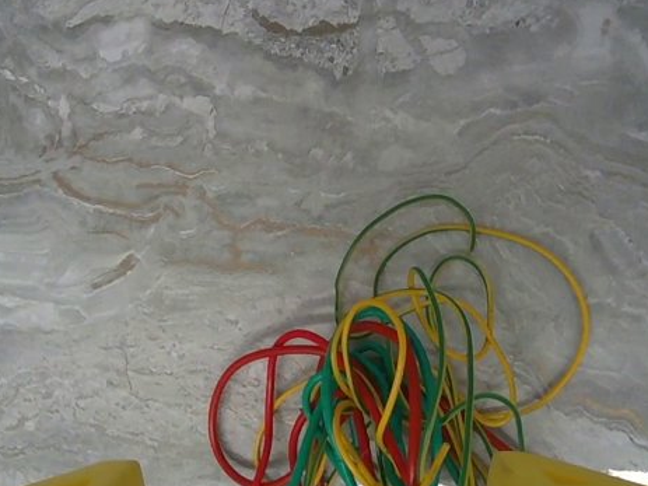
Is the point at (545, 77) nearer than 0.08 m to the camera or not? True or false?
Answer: False
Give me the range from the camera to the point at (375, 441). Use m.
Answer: 0.159
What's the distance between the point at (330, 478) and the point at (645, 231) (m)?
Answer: 0.133
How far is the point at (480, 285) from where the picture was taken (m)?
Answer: 0.186
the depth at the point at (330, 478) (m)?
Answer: 0.189
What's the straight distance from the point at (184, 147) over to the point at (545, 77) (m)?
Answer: 0.130
